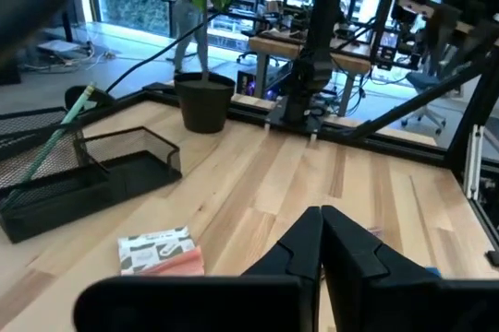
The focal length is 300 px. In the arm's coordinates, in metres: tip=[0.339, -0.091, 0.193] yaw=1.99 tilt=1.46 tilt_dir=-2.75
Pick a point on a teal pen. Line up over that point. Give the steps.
Teal pen: pixel (53, 138)
Going straight down, the gripper lands: below the picture
Gap right in the picture ≈ -0.278 m
Gap up in the picture ≈ 0.238 m
Picture right, in the arm's axes = (cos(yaw), sin(yaw)) = (cos(1.99), sin(1.99)) = (-0.407, 0.913)
Picture up, in the arm's axes = (-sin(yaw), cos(yaw)) = (-0.913, -0.407)
Move = gap right × picture right + gap up × picture up = -0.278 × (-0.407, 0.913) + 0.238 × (-0.913, -0.407) = (-0.104, -0.351) m
New position = tip + move = (0.339, -0.091) + (-0.104, -0.351) = (0.235, -0.442) m
Distance to move = √((-0.104)² + (-0.351)²) = 0.366 m
Lined up before moving (within 0.02 m)? 0.366 ≥ 0.02, so no
